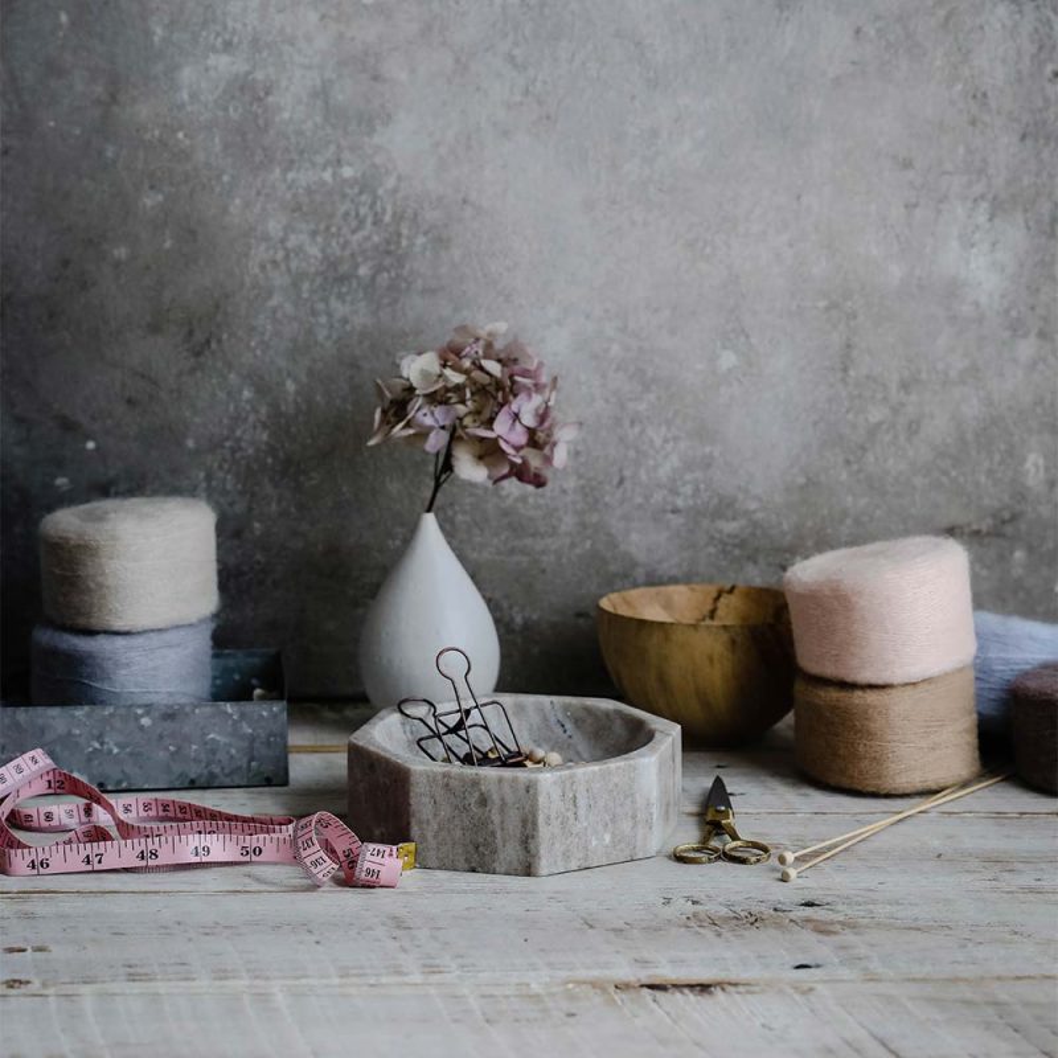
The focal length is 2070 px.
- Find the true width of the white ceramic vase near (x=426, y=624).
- 3.1 inches.
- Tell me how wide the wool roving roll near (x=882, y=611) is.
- 3.8 inches.
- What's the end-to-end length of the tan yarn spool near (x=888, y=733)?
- 3.9 inches.
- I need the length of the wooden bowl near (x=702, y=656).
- 4.7 inches.
